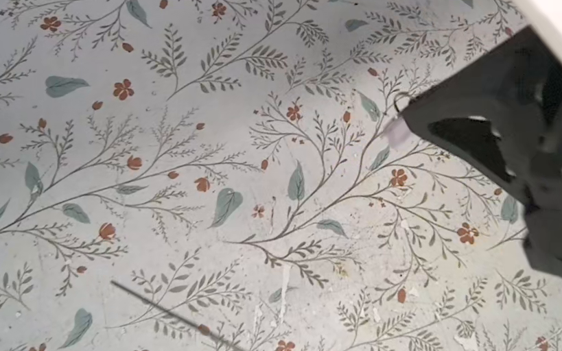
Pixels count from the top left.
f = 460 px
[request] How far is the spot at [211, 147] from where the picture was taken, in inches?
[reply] Depth: 15.4 inches.
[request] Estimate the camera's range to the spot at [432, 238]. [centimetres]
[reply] Maybe 39.0 centimetres.
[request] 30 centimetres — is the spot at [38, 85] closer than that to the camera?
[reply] No.
